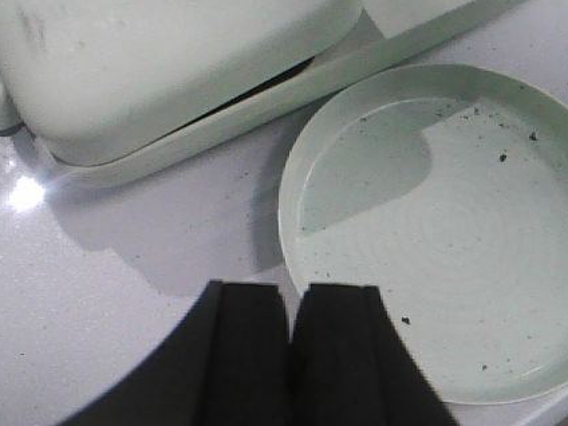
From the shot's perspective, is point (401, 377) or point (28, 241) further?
point (28, 241)

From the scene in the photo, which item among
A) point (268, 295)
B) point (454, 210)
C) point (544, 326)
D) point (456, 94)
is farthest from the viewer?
point (456, 94)

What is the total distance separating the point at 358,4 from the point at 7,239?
21.4 centimetres

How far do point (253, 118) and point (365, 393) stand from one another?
10.23 inches

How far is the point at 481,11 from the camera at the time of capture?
35.6 centimetres

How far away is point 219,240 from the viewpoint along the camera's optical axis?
1.144 ft

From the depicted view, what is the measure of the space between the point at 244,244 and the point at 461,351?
0.398ft

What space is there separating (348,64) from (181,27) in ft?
0.31

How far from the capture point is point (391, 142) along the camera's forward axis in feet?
1.20

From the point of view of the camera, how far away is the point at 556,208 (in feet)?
1.16

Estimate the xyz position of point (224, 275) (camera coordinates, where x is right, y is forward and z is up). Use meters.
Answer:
(-0.031, 0.342, -0.032)

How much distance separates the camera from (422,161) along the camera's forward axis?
1.190ft

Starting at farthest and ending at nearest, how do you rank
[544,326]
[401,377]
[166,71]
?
[544,326] → [166,71] → [401,377]

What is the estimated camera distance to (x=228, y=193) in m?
0.36

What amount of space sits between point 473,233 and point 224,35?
0.551 feet

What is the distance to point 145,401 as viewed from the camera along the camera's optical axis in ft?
0.26

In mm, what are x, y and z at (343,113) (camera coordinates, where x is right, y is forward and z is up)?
(33, 363, 56)

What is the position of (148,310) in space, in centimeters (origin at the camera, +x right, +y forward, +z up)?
(-6.8, 33.4, -4.9)

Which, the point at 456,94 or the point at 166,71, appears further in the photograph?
the point at 456,94

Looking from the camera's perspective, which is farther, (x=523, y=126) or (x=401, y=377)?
(x=523, y=126)

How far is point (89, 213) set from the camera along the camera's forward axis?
1.160 ft

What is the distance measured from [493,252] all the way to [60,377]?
0.736 feet

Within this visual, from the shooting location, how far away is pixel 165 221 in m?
0.35
